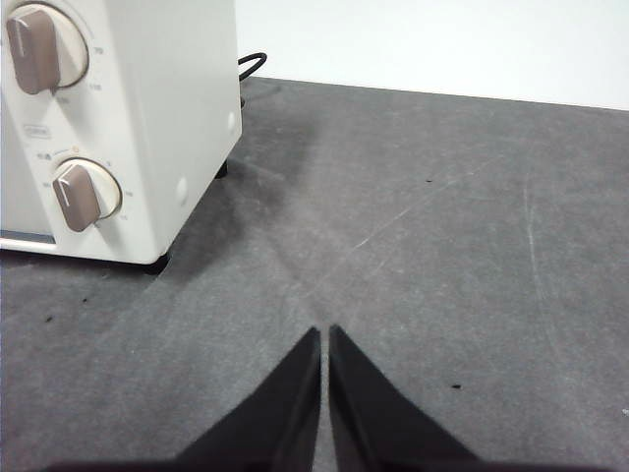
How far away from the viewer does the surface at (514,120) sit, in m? 0.594
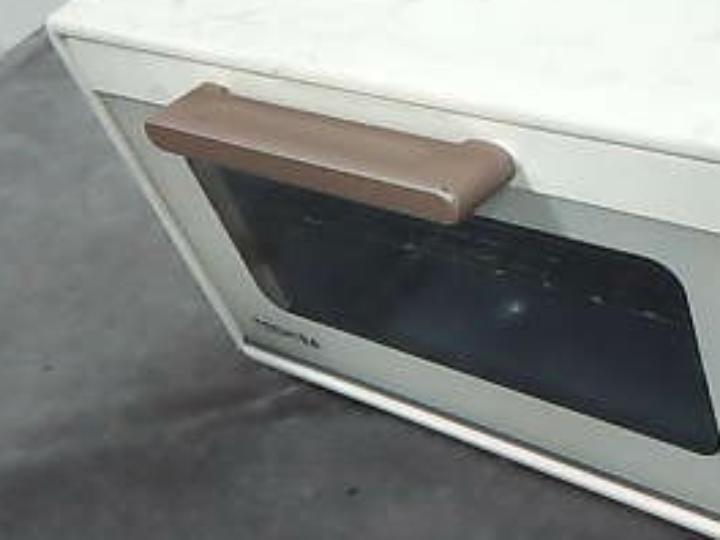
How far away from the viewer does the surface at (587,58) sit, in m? 0.336
